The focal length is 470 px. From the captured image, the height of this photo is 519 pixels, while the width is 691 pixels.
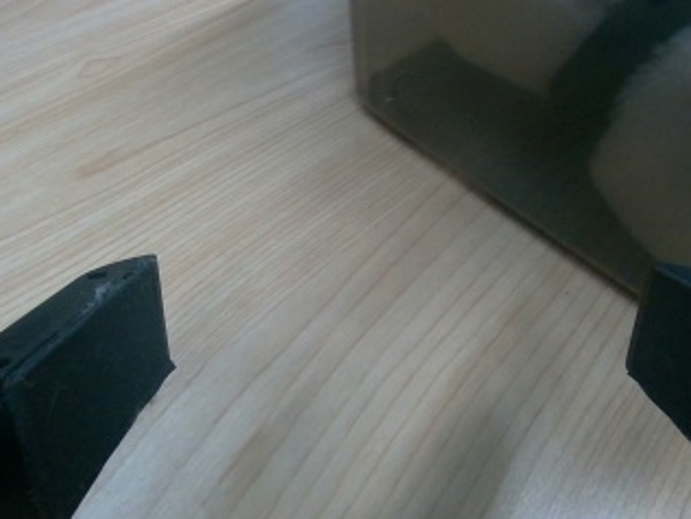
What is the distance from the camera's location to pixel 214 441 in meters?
0.122

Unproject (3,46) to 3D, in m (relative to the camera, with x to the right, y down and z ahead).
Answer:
(-0.159, -0.099, 0.220)

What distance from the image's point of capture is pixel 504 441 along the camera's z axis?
0.123 metres

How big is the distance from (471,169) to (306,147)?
0.064m

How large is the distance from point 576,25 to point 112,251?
0.487 feet

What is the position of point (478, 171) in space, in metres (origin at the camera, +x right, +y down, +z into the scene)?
(0.047, -0.031, 0.166)

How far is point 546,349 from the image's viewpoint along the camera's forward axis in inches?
5.44

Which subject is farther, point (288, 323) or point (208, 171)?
point (208, 171)

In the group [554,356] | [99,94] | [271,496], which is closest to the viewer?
[271,496]

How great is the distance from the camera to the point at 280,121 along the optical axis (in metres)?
0.194

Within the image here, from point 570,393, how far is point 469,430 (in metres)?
0.032

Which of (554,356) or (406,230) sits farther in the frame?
(406,230)

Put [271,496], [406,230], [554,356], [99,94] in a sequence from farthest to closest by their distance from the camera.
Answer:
1. [99,94]
2. [406,230]
3. [554,356]
4. [271,496]

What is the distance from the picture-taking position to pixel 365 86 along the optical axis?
0.609 feet

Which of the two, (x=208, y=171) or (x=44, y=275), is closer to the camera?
(x=44, y=275)

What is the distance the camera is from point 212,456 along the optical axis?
12.0 cm

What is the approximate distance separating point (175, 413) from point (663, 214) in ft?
0.441

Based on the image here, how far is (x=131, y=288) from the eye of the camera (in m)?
0.073

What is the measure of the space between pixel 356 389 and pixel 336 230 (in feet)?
0.185

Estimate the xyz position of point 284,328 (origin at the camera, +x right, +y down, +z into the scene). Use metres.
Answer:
(-0.018, 0.020, 0.141)

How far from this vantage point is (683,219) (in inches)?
4.39

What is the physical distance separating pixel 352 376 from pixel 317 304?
2.5 cm

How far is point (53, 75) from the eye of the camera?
209 mm
